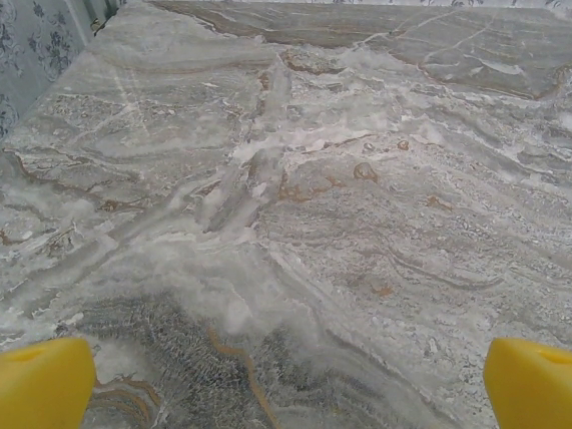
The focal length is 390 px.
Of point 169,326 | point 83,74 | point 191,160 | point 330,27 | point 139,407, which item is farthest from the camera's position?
point 330,27

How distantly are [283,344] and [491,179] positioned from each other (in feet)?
0.480

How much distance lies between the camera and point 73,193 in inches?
8.47

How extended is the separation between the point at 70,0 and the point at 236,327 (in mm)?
392

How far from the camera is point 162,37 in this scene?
328 millimetres

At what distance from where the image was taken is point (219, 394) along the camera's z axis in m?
0.149

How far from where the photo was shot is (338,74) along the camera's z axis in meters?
0.286

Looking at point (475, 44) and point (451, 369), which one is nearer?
point (451, 369)

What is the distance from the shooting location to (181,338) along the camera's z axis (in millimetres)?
163

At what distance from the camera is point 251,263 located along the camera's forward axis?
0.609 feet

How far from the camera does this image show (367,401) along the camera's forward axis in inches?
5.80

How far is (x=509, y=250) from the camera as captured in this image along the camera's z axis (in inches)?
7.44

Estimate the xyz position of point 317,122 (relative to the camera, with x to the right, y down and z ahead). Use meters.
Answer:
(0.020, -0.058, 0.251)

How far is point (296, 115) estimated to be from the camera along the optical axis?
25.6 centimetres

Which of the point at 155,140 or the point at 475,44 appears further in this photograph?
the point at 475,44

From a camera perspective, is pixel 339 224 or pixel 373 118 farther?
pixel 373 118

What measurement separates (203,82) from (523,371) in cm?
26.3

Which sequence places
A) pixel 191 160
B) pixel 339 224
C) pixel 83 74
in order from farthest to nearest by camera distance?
pixel 83 74
pixel 191 160
pixel 339 224

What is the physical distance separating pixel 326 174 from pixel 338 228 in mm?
38

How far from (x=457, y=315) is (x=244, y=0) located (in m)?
0.362

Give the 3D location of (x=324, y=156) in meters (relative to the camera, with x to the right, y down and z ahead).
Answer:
(0.022, -0.034, 0.231)

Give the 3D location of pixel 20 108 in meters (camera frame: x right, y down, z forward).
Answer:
(-0.238, -0.094, 0.341)

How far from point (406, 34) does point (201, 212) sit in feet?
0.772
